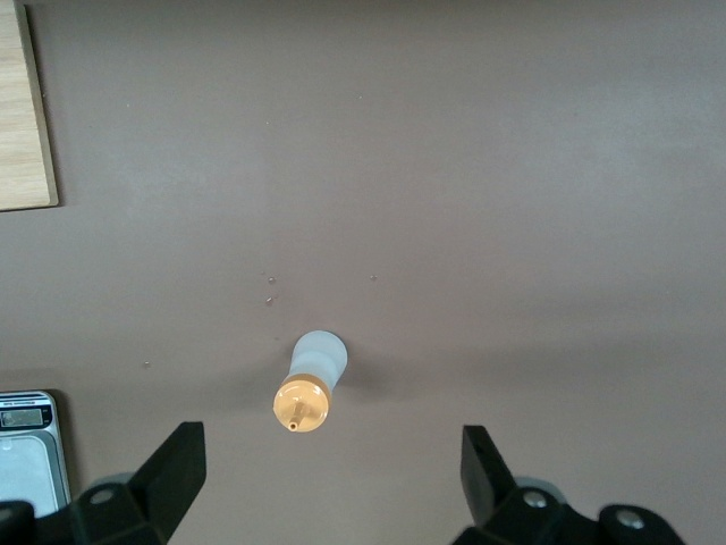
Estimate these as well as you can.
Q1. Find the depth of point (270, 464). No need to be exact.
A1. about 0.60 m

Q2. Find the distance between the bottle and the camera. No need to be exact. If something is missing from the image, reply "missing".
A2. about 0.41 m

Q3. Need depth of point (642, 407) from the camera. No need to be exact.
A3. about 0.58 m

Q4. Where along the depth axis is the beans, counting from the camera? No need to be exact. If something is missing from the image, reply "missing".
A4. missing

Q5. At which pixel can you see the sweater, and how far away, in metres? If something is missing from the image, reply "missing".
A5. missing

